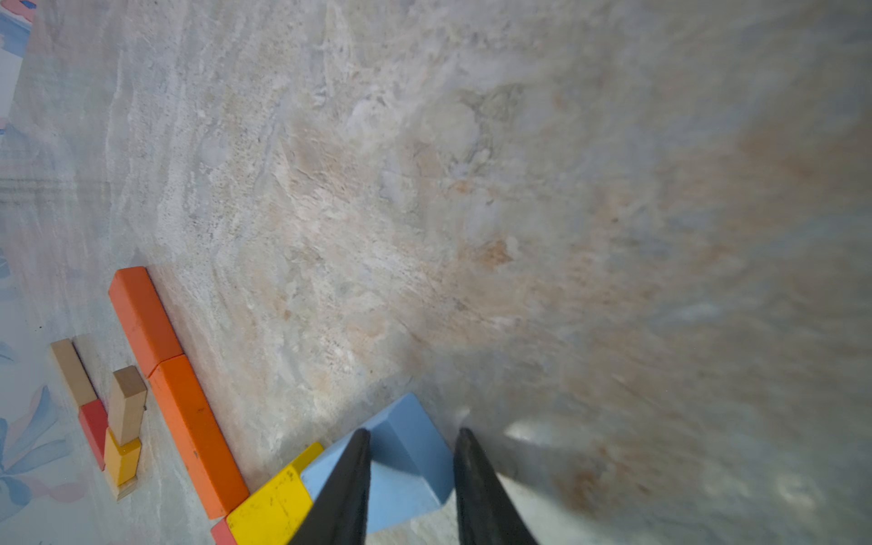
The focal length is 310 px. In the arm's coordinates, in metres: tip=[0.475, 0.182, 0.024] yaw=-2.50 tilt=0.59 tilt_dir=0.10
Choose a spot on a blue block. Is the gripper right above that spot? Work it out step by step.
Blue block: pixel (410, 470)
Where the gripper would land: (418, 446)
Error right in the image ≈ 0.001 m
Error up in the image ≈ -0.004 m
Image right, in the arm's axes = (cos(yaw), sin(yaw)) = (cos(-2.50), sin(-2.50)) = (-0.801, -0.598)
Image up, in the arm's axes = (-sin(yaw), cos(yaw)) = (0.598, -0.801)
Move = error right * image right + error up * image up = 0.001 * (-0.801, -0.598) + (-0.004) * (0.598, -0.801) = (-0.003, 0.003) m
New position = tip + move = (0.475, 0.182) + (-0.003, 0.003) = (0.472, 0.185) m
Distance to move = sqrt((-0.003)^2 + 0.003^2) = 0.004 m
Lined up (within 0.02 m)? 0.004 < 0.02, so yes
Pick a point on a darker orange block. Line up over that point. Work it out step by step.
Darker orange block: pixel (210, 464)
Where the gripper would land: (418, 446)
Error right in the image ≈ -0.136 m
Error up in the image ≈ -0.065 m
Image right, in the arm's axes = (cos(yaw), sin(yaw)) = (cos(-2.50), sin(-2.50)) = (-0.801, -0.598)
Image up, in the arm's axes = (-sin(yaw), cos(yaw)) = (0.598, -0.801)
Move = error right * image right + error up * image up = -0.136 * (-0.801, -0.598) + (-0.065) * (0.598, -0.801) = (0.070, 0.133) m
New position = tip + move = (0.475, 0.182) + (0.070, 0.133) = (0.545, 0.315) m
Distance to move = sqrt(0.070^2 + 0.133^2) = 0.150 m
Lined up before the move (within 0.02 m)? 0.150 >= 0.02, so no
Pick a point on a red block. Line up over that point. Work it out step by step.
Red block: pixel (92, 413)
Where the gripper would land: (418, 446)
Error right in the image ≈ -0.378 m
Error up in the image ≈ -0.118 m (measured in the arm's xy plane; from this camera angle, the point appears above the landing spot)
Image right, in the arm's axes = (cos(yaw), sin(yaw)) = (cos(-2.50), sin(-2.50)) = (-0.801, -0.598)
Image up, in the arm's axes = (-sin(yaw), cos(yaw)) = (0.598, -0.801)
Move = error right * image right + error up * image up = -0.378 * (-0.801, -0.598) + (-0.118) * (0.598, -0.801) = (0.232, 0.321) m
New position = tip + move = (0.475, 0.182) + (0.232, 0.321) = (0.707, 0.503) m
Distance to move = sqrt(0.232^2 + 0.321^2) = 0.396 m
Lined up before the move (within 0.02 m)? 0.396 >= 0.02, so no
